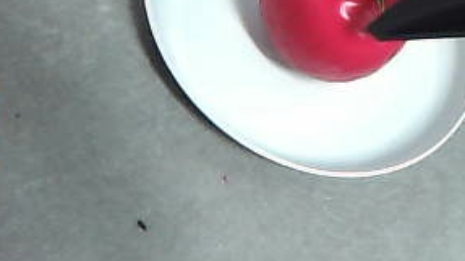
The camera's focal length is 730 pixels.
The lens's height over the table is 0.324 m.
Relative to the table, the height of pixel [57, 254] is 0.000 m.
